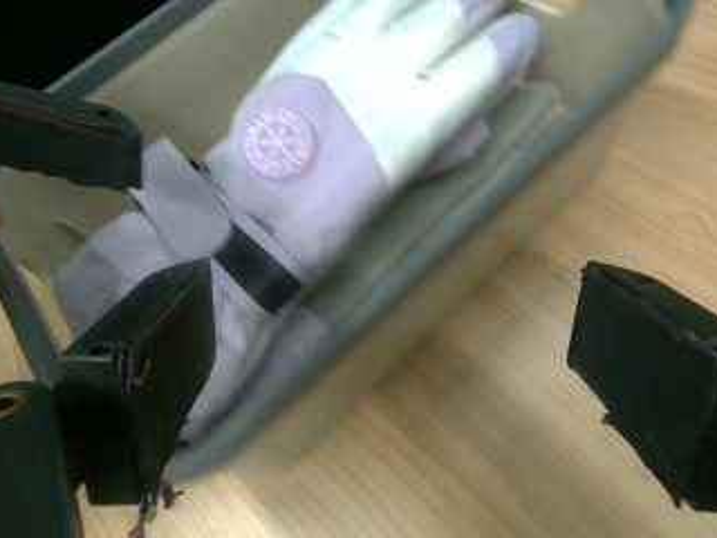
Q: Between the tray wall at pixel x=496, y=211 and the glove at pixel x=341, y=144, which is nearer the lens? Use a full sentence.
A: Of the glove at pixel x=341, y=144 and the tray wall at pixel x=496, y=211, nearest the camera position is the tray wall.
Q: How far from the camera would you say point x=131, y=433 is? I need it in meters. Use a full sentence.
A: From the lens, point x=131, y=433 is about 0.066 m away.
Q: I'm trying to tell which is farther from the camera, point x=646, y=50 or point x=81, y=272. Use a full sentence.
A: Of the pair point x=646, y=50 and point x=81, y=272, the one farther out is point x=81, y=272.
